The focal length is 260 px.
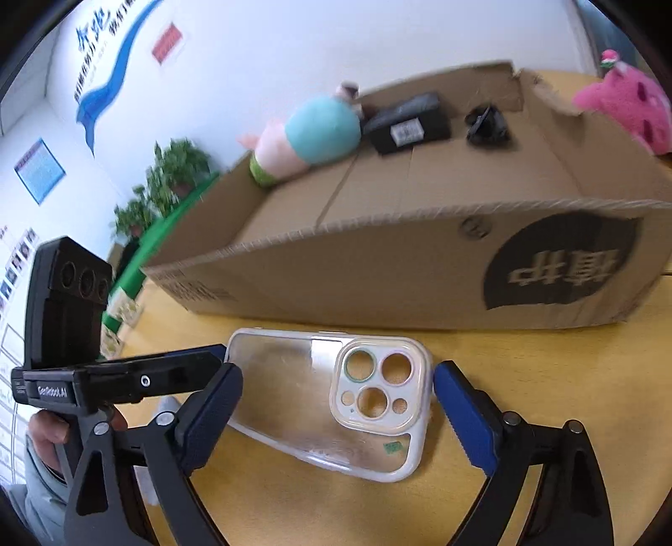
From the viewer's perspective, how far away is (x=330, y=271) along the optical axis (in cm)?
11.7

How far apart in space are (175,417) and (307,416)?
7.9cm

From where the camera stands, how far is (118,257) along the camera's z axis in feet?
3.765

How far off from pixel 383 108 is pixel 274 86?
2.400ft

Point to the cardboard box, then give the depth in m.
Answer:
[378,286], 0.116 m

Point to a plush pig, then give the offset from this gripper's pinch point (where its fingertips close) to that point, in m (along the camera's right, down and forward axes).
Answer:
[311,134], offset (-0.036, -0.253, 0.179)

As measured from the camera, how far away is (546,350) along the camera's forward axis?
0.100 meters

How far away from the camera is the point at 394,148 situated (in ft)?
0.924

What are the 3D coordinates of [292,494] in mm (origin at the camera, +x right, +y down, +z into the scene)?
(-26, 121, 118)

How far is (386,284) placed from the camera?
112mm

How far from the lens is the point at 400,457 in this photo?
102 mm

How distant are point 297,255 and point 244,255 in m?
0.033

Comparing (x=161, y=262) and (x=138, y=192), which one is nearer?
(x=161, y=262)

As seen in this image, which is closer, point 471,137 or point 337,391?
point 337,391

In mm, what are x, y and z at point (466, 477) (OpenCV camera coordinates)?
(61, 87, 87)

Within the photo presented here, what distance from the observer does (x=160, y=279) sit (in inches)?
9.11

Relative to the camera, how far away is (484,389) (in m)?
0.109

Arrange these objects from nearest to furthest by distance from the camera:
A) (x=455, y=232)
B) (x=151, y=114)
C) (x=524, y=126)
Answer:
(x=455, y=232) → (x=524, y=126) → (x=151, y=114)

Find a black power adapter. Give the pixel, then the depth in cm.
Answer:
[409,124], 24.8 cm

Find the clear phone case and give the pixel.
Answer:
[328, 403]

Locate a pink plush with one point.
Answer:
(621, 109)

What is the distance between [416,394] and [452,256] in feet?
0.209
